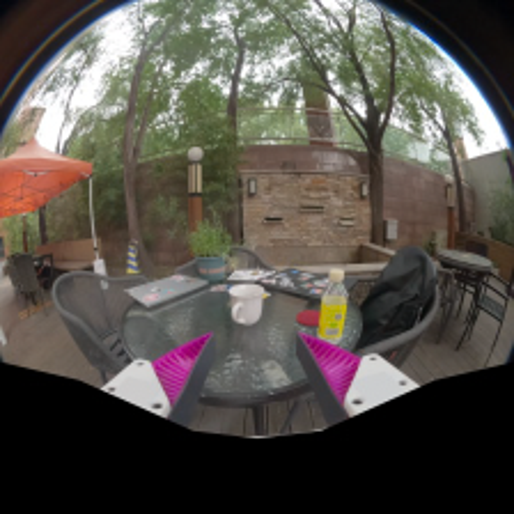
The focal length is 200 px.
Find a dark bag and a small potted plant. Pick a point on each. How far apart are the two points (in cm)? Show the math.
Dark bag: at (398, 301), depth ~ 54.9 cm
Small potted plant: at (209, 244), depth ~ 88.6 cm
Gap in the image plane ~ 72.7 cm
Depth gap = 88.6 - 54.9 = 33.7 cm
Distance = sqrt(gap in the image plane**2 + depth gap**2) = sqrt(72.7**2 + 33.7**2) = 80.1 cm
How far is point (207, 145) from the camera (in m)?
2.90
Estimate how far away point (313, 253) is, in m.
3.73
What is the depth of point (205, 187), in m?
2.97
